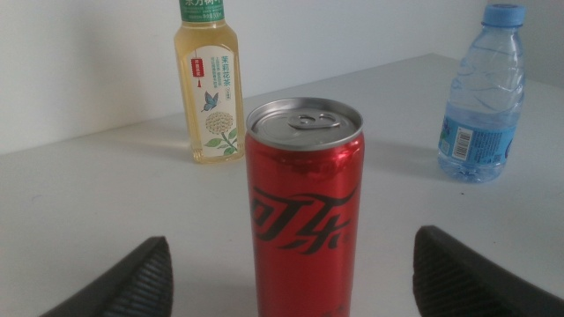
Along the line the hand is pointing, how far ahead of the fingertips does the can at (305, 207) lie in millimetres? Number only. -> 55
How far to the side of the end effector does the can at (305, 207) lie in millimetres? Number only. Count right as positive. -> 6
